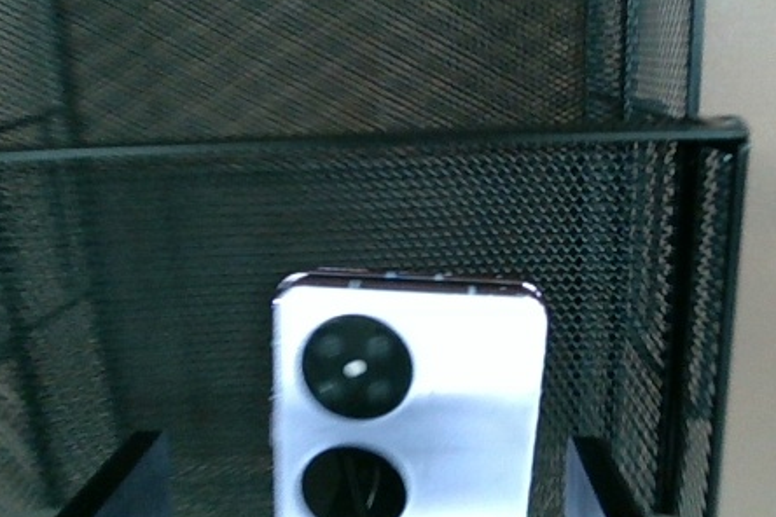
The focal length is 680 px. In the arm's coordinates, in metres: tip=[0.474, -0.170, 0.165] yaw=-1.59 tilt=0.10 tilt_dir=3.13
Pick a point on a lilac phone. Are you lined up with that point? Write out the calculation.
Lilac phone: pixel (409, 418)
Spot straight below the gripper: (378, 399)
Error right in the image ≈ 0.009 m
Error up in the image ≈ -0.007 m
Image right, in the arm's axes = (cos(yaw), sin(yaw)) = (cos(-1.59), sin(-1.59)) = (-0.019, -1.000)
Image up, in the arm's axes = (-sin(yaw), cos(yaw)) = (1.000, -0.019)
Move = error right * image right + error up * image up = 0.009 * (-0.019, -1.000) + (-0.007) * (1.000, -0.019) = (-0.007, -0.009) m
Goal = tip + move = (0.474, -0.170) + (-0.007, -0.009) = (0.467, -0.179) m
Length of the move = sqrt((-0.007)^2 + (-0.009)^2) = 0.011 m
Lined up (within 0.02 m)? 0.011 < 0.02, so yes
